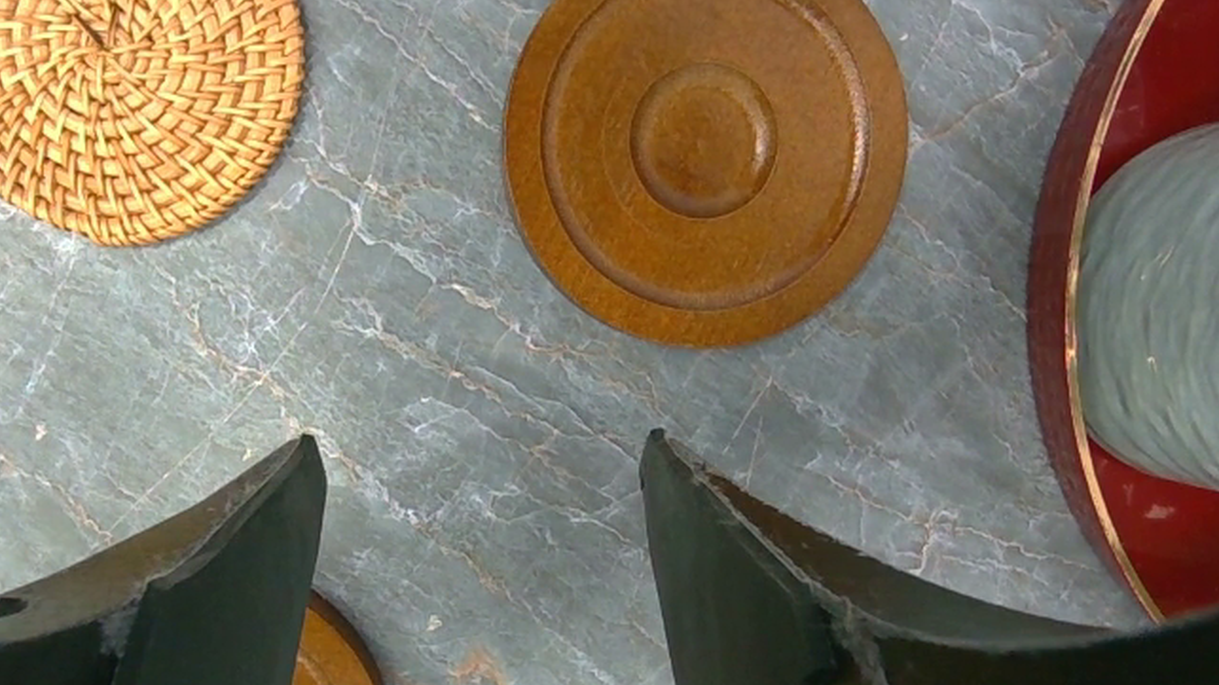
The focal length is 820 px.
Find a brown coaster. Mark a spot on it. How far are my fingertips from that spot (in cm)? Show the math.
Where the fingertips would meet: at (481, 456), depth ≈ 15.0 cm
Brown coaster: at (709, 105), depth ≈ 22.0 cm
Forward = object depth - fingertip depth = 22.0 - 15.0 = 7.0 cm
Right of the fingertips ≈ 6.0 cm
Down from the fingertips ≈ -8.6 cm
Straight-line distance = √(forward² + right² + down²) = √(7.0² + 6.0² + (-8.6)²) = 12.6 cm
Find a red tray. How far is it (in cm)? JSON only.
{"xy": [1183, 539], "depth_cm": 24.7}
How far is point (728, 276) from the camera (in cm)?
22.3
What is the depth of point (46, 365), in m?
0.225
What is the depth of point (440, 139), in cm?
22.3
